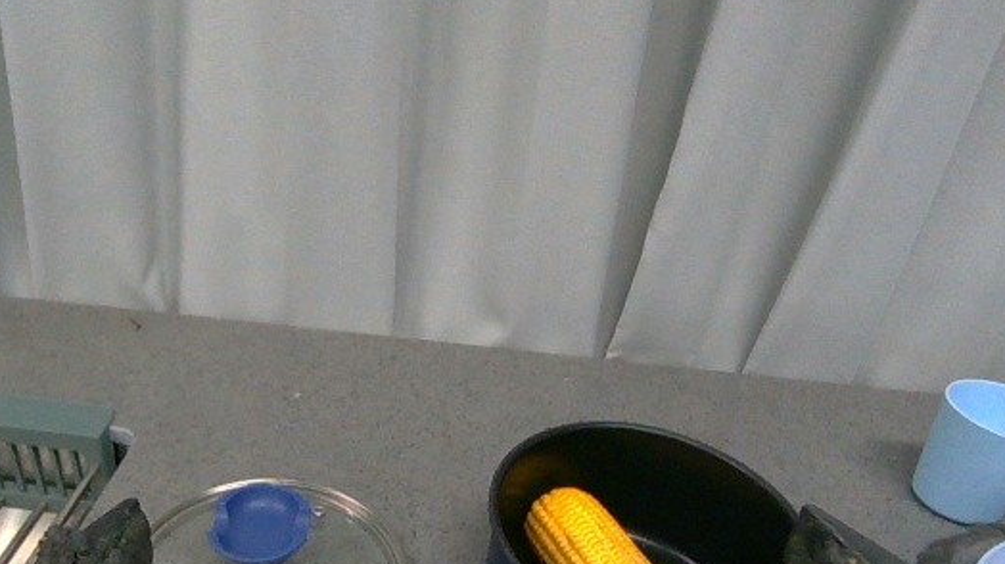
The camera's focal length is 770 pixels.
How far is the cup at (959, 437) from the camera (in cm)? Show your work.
True size ≈ 10.3 cm
Opposite edges: (959, 380), (959, 522)
Size in the image = 522 − 380 = 142 px
Depth = focal length × true size / size in the image = 770 × 10.3 / 142 = 55.9 cm
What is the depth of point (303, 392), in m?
0.639
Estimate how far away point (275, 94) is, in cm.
61.2
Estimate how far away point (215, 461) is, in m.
0.559
